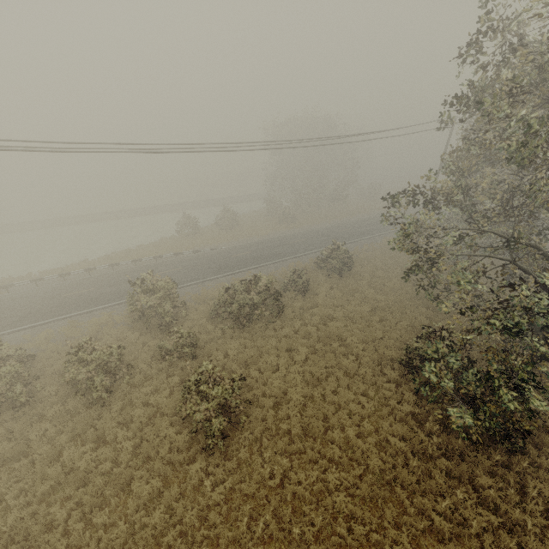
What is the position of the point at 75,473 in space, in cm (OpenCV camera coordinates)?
(-706, 703, 971)

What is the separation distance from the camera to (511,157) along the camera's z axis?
704cm

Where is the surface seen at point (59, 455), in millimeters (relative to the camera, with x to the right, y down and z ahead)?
(-8464, 7146, 10812)

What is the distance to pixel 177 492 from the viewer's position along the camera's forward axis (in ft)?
31.0

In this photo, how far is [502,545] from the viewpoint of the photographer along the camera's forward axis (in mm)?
7445

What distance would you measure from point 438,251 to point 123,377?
1677 cm

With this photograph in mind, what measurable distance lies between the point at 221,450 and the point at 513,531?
9.37 meters

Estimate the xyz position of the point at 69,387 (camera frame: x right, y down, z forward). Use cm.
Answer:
(-931, 513, 1249)

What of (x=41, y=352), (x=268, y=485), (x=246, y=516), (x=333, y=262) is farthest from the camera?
(x=333, y=262)

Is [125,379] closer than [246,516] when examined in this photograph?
No

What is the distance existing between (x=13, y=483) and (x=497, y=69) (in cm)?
2075

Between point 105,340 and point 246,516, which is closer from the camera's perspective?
point 246,516

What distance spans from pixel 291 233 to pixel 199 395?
90.1 feet

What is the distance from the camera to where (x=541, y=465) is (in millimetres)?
9617

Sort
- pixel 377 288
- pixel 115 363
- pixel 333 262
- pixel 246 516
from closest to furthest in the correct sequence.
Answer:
pixel 246 516
pixel 115 363
pixel 377 288
pixel 333 262

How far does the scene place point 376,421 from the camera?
455 inches

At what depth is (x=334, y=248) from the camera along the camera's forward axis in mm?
22250

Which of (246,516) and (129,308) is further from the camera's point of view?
(129,308)

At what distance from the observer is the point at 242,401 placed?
11.8 m

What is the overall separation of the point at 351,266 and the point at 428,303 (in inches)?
267
